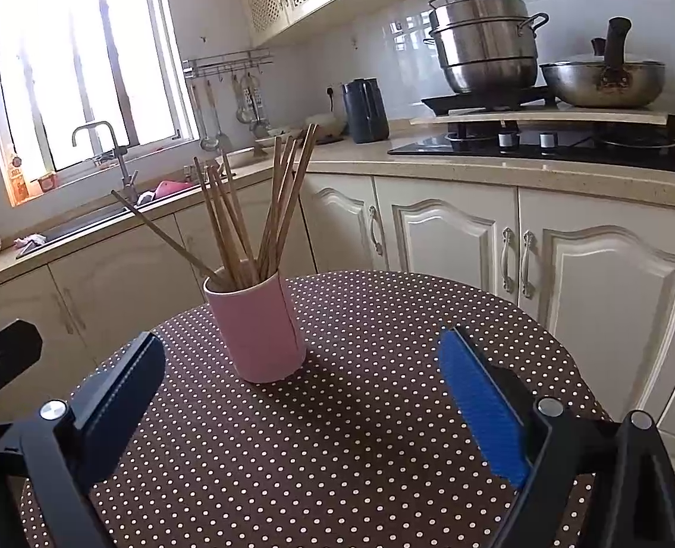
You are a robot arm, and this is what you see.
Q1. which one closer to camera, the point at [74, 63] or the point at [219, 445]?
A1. The point at [219, 445]

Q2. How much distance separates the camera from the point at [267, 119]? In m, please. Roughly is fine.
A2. 1.7 meters

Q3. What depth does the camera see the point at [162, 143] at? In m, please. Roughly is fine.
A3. 1.5 meters

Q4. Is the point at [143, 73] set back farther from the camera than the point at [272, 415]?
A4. Yes

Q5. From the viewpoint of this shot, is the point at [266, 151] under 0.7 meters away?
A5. No

